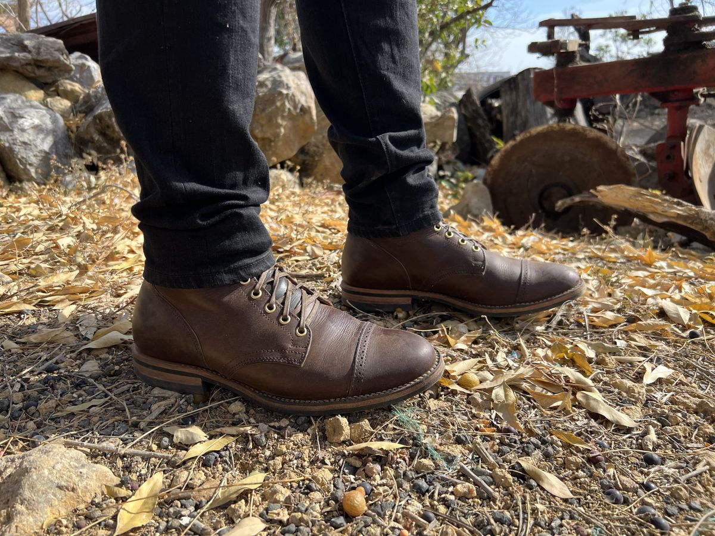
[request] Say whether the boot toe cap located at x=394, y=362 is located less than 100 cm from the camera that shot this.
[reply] Yes.
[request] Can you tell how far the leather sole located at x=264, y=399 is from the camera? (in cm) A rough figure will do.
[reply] 68
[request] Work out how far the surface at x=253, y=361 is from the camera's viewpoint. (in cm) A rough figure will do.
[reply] 67
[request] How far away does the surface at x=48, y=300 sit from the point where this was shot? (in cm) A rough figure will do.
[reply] 86
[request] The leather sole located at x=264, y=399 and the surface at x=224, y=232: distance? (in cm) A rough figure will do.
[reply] 16
